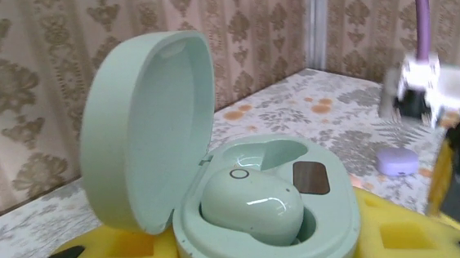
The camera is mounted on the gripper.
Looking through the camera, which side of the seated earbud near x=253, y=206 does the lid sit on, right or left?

left

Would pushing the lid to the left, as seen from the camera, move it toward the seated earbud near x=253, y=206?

no

